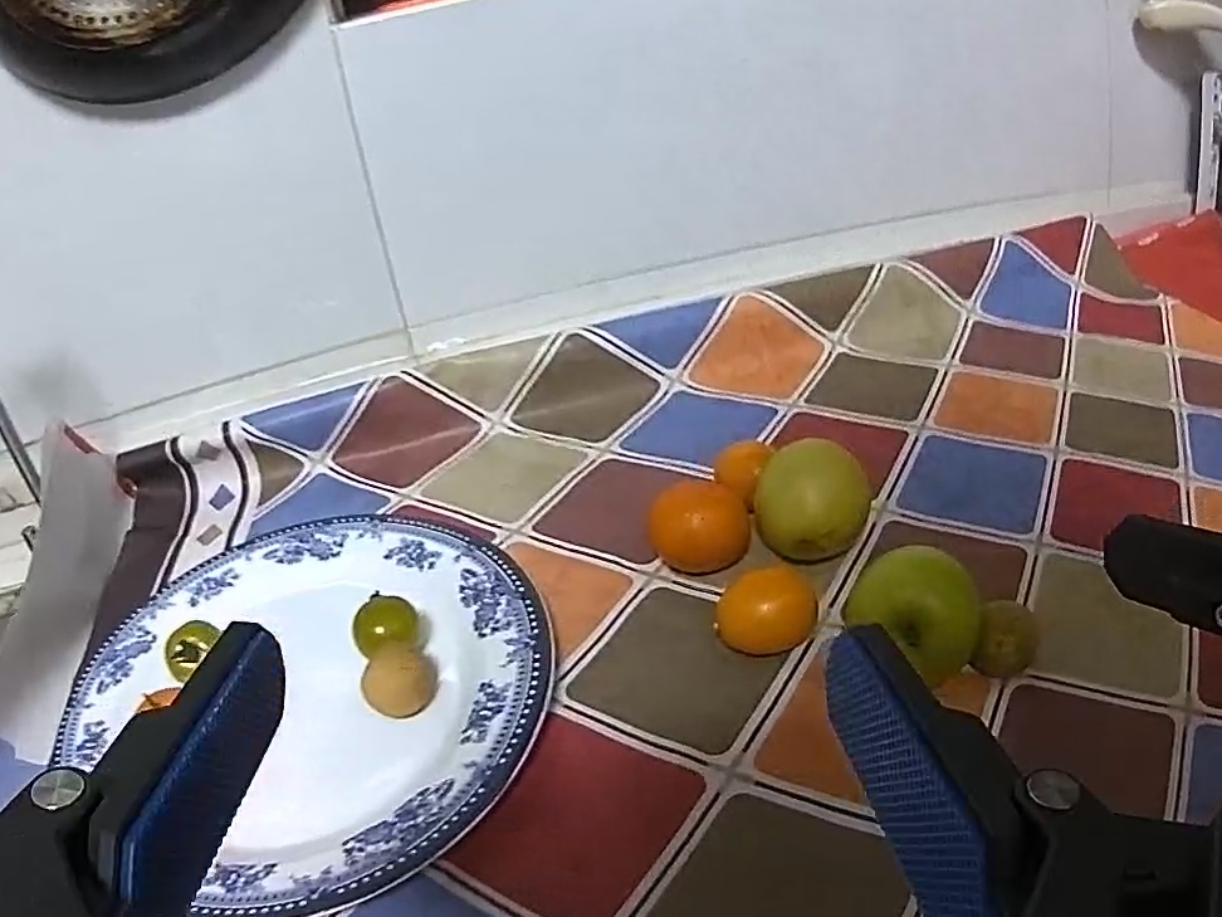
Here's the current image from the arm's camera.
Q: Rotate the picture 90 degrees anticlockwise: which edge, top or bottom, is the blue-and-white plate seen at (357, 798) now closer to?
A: bottom
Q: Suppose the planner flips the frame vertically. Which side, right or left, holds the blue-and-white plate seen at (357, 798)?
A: left
